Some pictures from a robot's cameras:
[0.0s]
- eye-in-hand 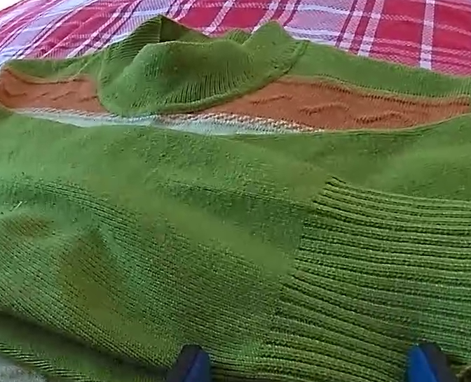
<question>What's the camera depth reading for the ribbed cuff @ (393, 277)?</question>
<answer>About 4.3 inches.</answer>
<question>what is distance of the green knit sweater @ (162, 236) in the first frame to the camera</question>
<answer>Around 5.3 inches.</answer>
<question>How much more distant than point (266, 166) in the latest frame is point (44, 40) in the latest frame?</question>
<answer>Roughly 9.8 inches farther from the camera.</answer>
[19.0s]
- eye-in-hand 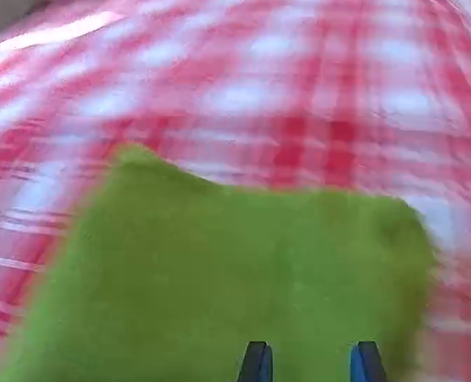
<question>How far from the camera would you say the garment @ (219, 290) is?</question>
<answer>Close to 8.1 inches.</answer>
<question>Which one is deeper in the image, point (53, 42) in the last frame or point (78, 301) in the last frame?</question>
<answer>Point (53, 42) in the last frame is further away.</answer>
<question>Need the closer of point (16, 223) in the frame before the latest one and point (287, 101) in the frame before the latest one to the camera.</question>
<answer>Should be point (16, 223) in the frame before the latest one.</answer>
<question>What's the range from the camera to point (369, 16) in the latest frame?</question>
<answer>Somewhere near 24.9 inches.</answer>
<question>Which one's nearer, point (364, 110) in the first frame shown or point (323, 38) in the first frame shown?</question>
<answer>The nearer one is point (364, 110) in the first frame shown.</answer>
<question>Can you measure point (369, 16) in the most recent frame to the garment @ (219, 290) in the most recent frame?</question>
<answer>approx 22.9 inches</answer>
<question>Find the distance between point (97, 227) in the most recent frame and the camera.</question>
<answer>Estimated at 9.3 inches.</answer>
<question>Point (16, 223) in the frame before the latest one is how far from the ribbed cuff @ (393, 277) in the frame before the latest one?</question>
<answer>Best guess: 5.5 inches.</answer>
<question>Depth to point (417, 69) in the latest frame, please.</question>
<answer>It's roughly 18.0 inches from the lens.</answer>
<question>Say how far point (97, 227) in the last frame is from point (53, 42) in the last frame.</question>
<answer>approx 28.5 inches</answer>
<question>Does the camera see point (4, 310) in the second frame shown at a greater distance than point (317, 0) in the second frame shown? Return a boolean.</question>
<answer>false</answer>
